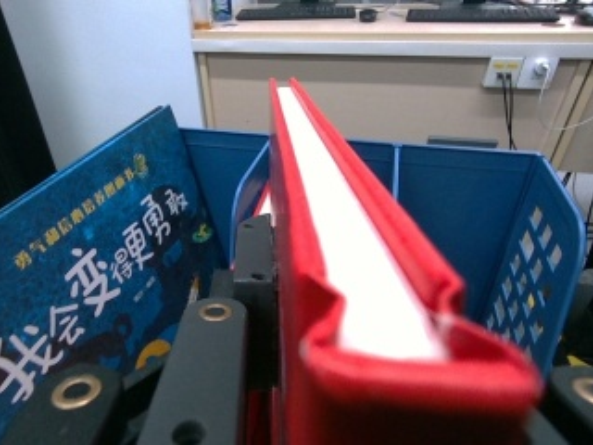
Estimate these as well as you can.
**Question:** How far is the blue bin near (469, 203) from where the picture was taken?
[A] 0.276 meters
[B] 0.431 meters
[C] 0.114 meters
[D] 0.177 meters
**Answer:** A

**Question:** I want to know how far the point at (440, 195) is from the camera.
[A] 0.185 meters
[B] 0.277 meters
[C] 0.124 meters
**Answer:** B

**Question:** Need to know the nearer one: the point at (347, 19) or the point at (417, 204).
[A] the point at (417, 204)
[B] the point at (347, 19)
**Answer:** A

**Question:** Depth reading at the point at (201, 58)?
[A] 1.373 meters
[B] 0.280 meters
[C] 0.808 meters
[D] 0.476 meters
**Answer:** A

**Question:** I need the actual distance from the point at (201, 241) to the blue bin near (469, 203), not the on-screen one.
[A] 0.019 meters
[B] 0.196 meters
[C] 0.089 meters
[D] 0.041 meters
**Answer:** B

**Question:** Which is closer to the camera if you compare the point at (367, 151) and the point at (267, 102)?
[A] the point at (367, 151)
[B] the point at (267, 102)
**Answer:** A

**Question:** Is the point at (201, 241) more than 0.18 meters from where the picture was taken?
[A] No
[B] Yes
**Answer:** B

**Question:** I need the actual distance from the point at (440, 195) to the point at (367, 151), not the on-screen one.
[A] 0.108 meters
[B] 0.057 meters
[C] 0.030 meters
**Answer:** B

